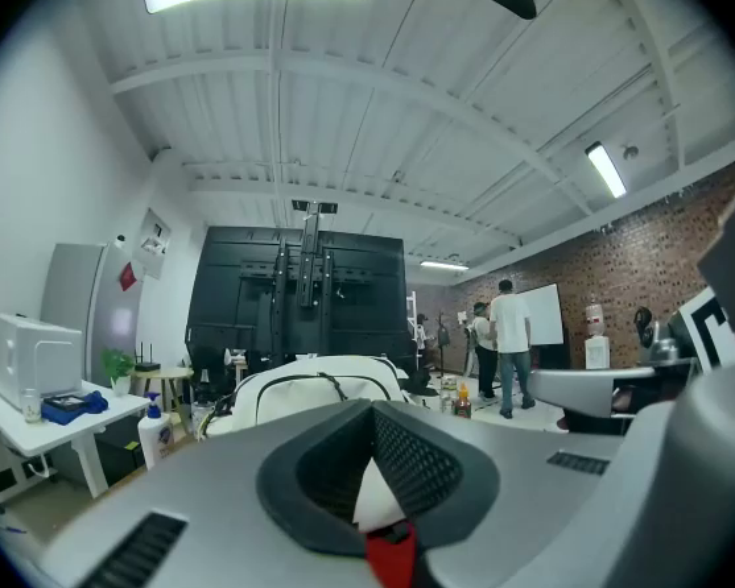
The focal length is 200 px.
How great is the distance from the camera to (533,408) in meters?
2.051

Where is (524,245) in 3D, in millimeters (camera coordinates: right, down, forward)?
(3365, -1050, 3582)

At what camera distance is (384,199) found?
110.54 inches

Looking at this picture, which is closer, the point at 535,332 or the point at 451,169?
the point at 451,169

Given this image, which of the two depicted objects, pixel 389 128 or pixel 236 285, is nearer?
pixel 236 285

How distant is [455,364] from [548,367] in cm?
239.2

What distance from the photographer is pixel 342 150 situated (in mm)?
1960

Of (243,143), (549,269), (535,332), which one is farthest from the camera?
(549,269)

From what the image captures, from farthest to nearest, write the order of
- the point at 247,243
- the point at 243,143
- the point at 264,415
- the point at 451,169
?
the point at 451,169 → the point at 243,143 → the point at 247,243 → the point at 264,415

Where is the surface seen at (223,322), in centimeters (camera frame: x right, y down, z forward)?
(-75.4, 14.7, 91.2)

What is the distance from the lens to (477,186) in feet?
8.008

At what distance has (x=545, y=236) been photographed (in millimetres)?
3134

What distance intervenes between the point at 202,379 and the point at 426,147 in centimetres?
372.2

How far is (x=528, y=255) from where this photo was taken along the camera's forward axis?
3.489 meters

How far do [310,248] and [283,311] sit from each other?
0.358m

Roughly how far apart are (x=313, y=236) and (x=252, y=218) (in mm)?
2837

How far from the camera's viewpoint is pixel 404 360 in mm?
2701

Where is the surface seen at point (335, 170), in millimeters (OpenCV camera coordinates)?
(-395, -1540, 2253)

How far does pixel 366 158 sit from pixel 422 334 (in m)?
3.808

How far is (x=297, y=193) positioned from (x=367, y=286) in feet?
6.720

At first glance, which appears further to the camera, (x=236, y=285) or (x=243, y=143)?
(x=243, y=143)

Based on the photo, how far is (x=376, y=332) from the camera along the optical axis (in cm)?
105.4

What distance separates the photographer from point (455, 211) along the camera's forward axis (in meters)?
3.074
